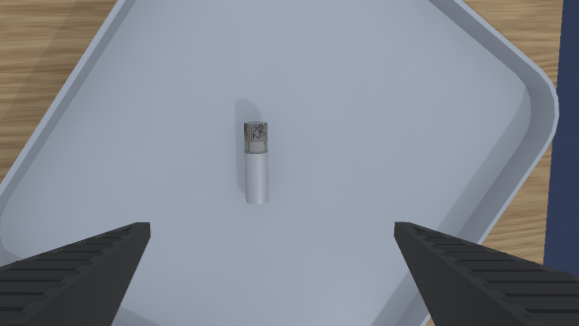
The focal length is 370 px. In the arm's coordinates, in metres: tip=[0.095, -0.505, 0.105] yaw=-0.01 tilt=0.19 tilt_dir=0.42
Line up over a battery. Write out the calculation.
Battery: pixel (256, 162)
Spot straight below the gripper: (239, 159)
Gap right in the picture ~ 0.009 m
Gap up in the picture ~ 0.000 m
Picture right, in the arm's axes = (cos(yaw), sin(yaw)) = (cos(-0.01), sin(-0.01)) = (1.000, -0.010)
Picture up, in the arm's axes = (-sin(yaw), cos(yaw)) = (0.010, 1.000)
Move = gap right * picture right + gap up * picture up = 0.009 * (1.000, -0.010) + 0.000 * (0.010, 1.000) = (0.009, 0.000) m
New position = tip + move = (0.095, -0.505) + (0.009, 0.000) = (0.104, -0.505) m
Distance to move = sqrt(0.009**2 + 0.000**2) = 0.009 m
Already lined up (within 0.02 m)? 0.009 < 0.02, so yes
